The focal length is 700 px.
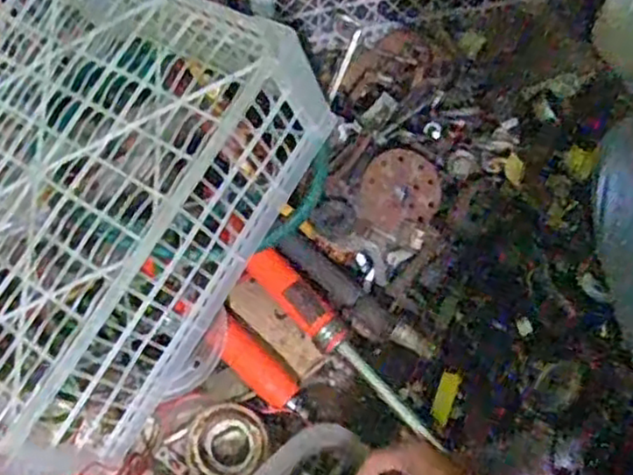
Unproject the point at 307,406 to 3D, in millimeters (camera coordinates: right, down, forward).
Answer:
(-9, 175, 727)

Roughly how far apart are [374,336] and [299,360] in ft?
0.274

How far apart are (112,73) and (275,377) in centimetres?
33.9

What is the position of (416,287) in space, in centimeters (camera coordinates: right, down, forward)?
(10.6, 5.3, 75.4)

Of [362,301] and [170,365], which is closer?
[170,365]

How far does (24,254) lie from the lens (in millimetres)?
581

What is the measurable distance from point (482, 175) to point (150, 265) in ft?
1.208

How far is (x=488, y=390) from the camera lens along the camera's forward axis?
701 millimetres

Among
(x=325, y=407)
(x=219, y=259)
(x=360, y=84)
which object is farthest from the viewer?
(x=360, y=84)

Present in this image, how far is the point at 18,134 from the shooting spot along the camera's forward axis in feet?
2.061

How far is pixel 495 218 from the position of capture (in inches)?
29.27

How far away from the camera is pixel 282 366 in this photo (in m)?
0.747

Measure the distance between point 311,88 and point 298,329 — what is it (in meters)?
0.263

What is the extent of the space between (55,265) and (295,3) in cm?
49.3

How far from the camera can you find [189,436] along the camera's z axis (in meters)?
0.689

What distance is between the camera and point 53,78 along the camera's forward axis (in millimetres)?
639

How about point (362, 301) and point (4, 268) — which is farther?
point (362, 301)

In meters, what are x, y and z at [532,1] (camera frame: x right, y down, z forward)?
(0.294, -0.321, 0.968)

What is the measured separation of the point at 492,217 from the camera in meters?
0.744

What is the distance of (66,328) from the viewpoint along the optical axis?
550 mm

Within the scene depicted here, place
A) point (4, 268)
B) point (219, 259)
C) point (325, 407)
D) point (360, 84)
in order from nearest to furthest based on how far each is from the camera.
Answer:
point (4, 268)
point (219, 259)
point (325, 407)
point (360, 84)

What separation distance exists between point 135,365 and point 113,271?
0.101 m

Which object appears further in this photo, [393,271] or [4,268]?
[393,271]
